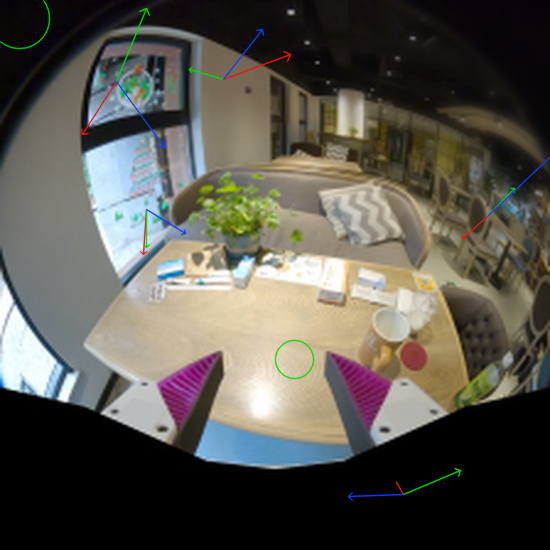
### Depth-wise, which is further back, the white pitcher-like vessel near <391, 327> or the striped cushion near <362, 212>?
The striped cushion.

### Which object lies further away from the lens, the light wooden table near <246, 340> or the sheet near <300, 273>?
The sheet.

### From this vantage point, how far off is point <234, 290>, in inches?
25.9 inches.

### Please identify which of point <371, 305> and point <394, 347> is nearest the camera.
Point <394, 347>.

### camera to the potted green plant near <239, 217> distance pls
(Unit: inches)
25.8 inches.

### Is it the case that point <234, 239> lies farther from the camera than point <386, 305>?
Yes.

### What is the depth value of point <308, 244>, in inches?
50.5 inches.

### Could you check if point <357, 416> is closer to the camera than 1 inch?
No.

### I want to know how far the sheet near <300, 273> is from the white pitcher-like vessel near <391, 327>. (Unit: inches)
14.5 inches.

